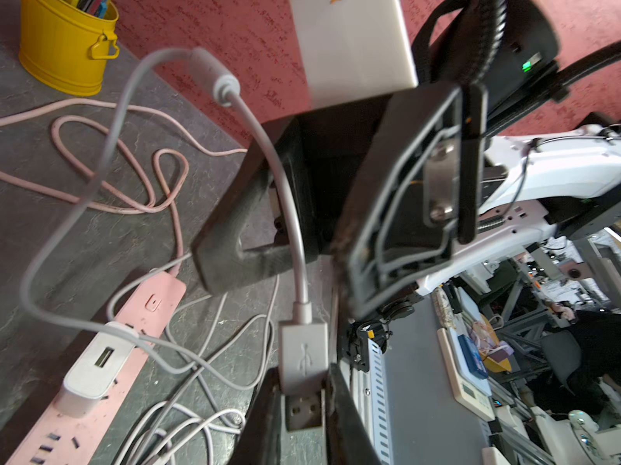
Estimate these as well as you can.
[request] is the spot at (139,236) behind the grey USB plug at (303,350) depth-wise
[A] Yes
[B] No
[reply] A
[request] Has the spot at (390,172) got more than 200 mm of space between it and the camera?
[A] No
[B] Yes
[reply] A
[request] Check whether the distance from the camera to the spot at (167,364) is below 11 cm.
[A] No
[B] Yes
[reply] A
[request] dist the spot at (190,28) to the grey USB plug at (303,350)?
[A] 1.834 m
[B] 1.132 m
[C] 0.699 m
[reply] C
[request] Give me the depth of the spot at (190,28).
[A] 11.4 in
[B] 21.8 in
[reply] B
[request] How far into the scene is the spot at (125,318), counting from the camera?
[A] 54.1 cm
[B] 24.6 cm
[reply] B
